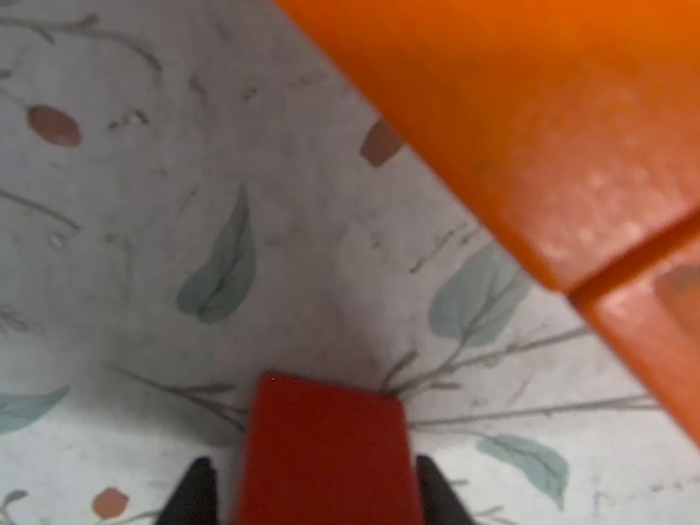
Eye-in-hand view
Input: In terms of depth, which comes first from the camera: the spot at (13, 63) or the spot at (506, 515)?
Output: The spot at (13, 63)
Input: Checking: how far is the spot at (442, 422) from my camera right now?
Output: 10.2 cm
Input: Tell me the distance from the viewpoint to the spot at (451, 352).
Output: 9.3 cm
Input: What's the camera depth reading for the spot at (35, 256)?
Output: 8.1 cm
Input: What distance is there between the spot at (442, 422) and the spot at (7, 236)?
Output: 8.4 cm
Input: At what distance from the camera does the spot at (7, 236) appear?
Output: 7.9 cm
